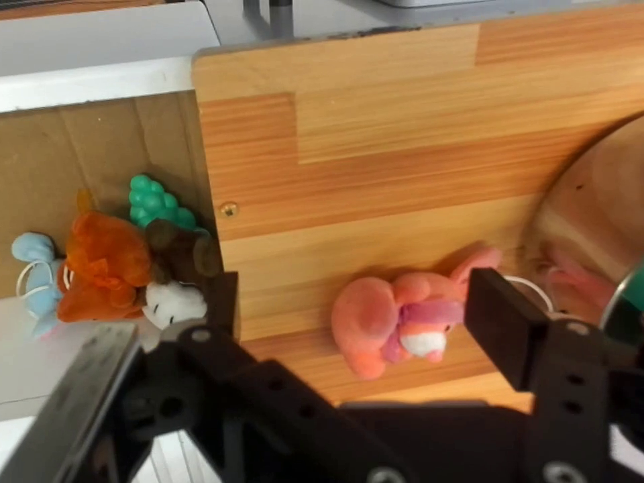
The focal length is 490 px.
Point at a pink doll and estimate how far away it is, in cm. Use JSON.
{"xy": [396, 317], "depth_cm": 23.1}
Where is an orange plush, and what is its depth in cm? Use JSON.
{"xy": [106, 262], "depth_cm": 25.3}
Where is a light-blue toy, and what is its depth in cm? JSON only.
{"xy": [41, 294], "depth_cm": 28.7}
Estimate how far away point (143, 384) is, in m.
0.109
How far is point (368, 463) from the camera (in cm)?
7.0
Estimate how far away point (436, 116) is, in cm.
19.2
